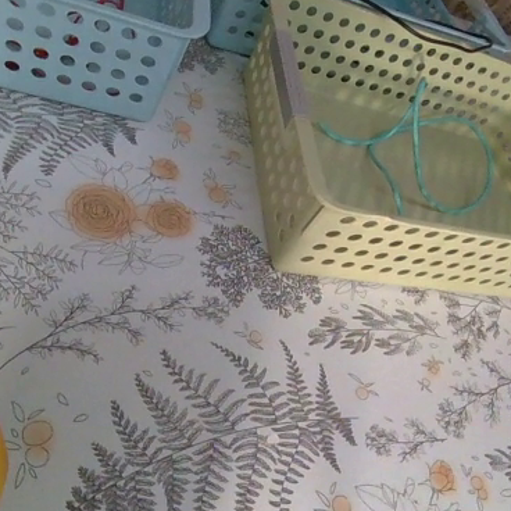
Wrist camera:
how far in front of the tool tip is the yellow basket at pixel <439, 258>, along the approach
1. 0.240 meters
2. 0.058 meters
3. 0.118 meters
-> 1
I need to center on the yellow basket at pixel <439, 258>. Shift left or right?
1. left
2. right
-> 2
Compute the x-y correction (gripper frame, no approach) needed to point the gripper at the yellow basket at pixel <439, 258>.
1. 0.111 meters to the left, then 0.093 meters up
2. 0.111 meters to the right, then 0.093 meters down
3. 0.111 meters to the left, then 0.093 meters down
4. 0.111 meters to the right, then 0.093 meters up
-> 2
